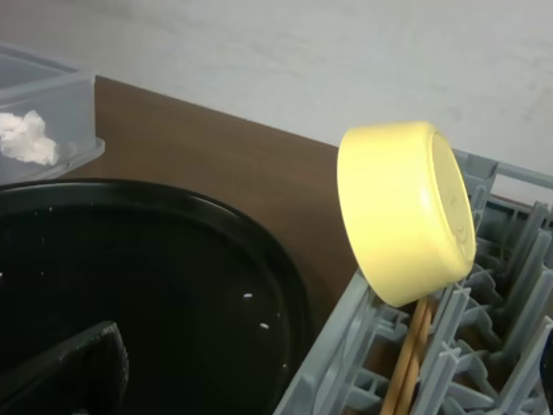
Measured from the camera, the bowl at (405, 216) is 21 cm away.
For the fingers to line up with the bowl at (405, 216), the hand should shift 4 cm to the right.
